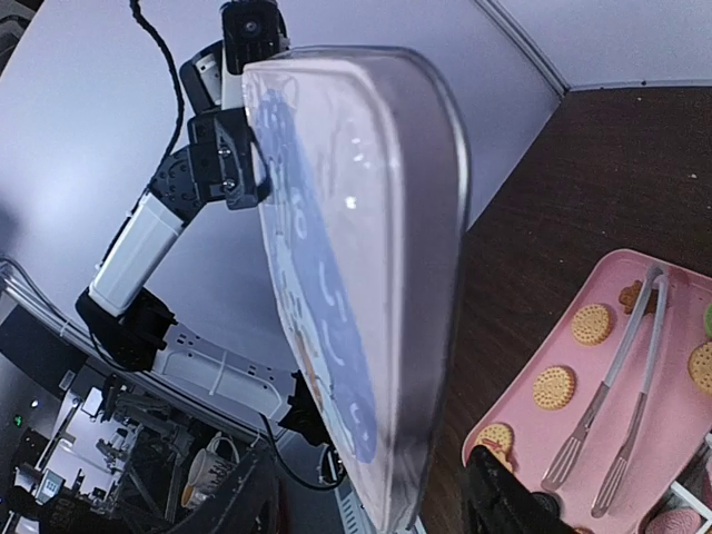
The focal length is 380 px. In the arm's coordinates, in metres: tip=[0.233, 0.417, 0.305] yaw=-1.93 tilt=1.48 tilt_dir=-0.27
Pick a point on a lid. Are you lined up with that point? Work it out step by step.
Lid: pixel (357, 127)
Where the gripper would land if it went straight down: (400, 478)
Gap right in the image ≈ 0.061 m, after correcting for the viewing angle (in raw pixels, the point is left of the landing spot)
Gap up in the image ≈ 0.009 m
Image right, in the arm's axes = (cos(yaw), sin(yaw)) = (cos(-1.93), sin(-1.93)) = (-0.352, -0.936)
Image up, in the arm's axes = (-sin(yaw), cos(yaw)) = (0.936, -0.352)
Move = gap right × image right + gap up × image up = 0.061 × (-0.352, -0.936) + 0.009 × (0.936, -0.352) = (-0.013, -0.060) m
Target = tip + move = (0.233, 0.417) + (-0.013, -0.060) = (0.220, 0.357) m
Distance to move = √((-0.013)² + (-0.060)²) = 0.061 m
Lined up (within 0.02 m)? 0.061 ≥ 0.02, so no
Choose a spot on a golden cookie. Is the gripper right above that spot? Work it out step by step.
Golden cookie: pixel (554, 386)
Where the gripper would land if it went straight down: (400, 478)
Gap right in the image ≈ -0.014 m, after correcting for the viewing angle (in raw pixels, the point is right of the landing spot)
Gap up in the image ≈ 0.179 m
Image right, in the arm's axes = (cos(yaw), sin(yaw)) = (cos(-1.93), sin(-1.93)) = (-0.352, -0.936)
Image up, in the arm's axes = (-sin(yaw), cos(yaw)) = (0.936, -0.352)
Move = gap right × image right + gap up × image up = -0.014 × (-0.352, -0.936) + 0.179 × (0.936, -0.352) = (0.172, -0.050) m
Target = tip + move = (0.233, 0.417) + (0.172, -0.050) = (0.405, 0.367) m
Distance to move = √(0.172² + (-0.050)²) = 0.179 m
Lined up (within 0.02 m)? 0.179 ≥ 0.02, so no
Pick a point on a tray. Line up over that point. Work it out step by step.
Tray: pixel (675, 395)
Where the gripper would land if it went straight down: (400, 478)
Gap right in the image ≈ 0.085 m
Gap up in the image ≈ 0.092 m
Image right, in the arm's axes = (cos(yaw), sin(yaw)) = (cos(-1.93), sin(-1.93)) = (-0.352, -0.936)
Image up, in the arm's axes = (-sin(yaw), cos(yaw)) = (0.936, -0.352)
Move = gap right × image right + gap up × image up = 0.085 × (-0.352, -0.936) + 0.092 × (0.936, -0.352) = (0.056, -0.112) m
Target = tip + move = (0.233, 0.417) + (0.056, -0.112) = (0.289, 0.305) m
Distance to move = √(0.056² + (-0.112)²) = 0.125 m
Lined up to begin with (within 0.02 m)? 0.125 ≥ 0.02, so no
